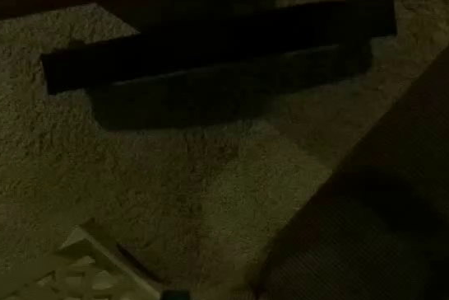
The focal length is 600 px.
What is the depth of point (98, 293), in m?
1.022
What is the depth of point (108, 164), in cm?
119.7
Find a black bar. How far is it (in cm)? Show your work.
Position in the image: (194, 44)
Endpoints: (44, 71), (393, 11)
Apparent size = √((393 − 44)² + (71 − 11)²) = 354 px
Real size ≈ 61.2 cm
Depth = focal length × real size ÷ apparent size = 600 × 61.2 ÷ 354 = 103.7 cm
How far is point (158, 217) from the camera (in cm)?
120.6
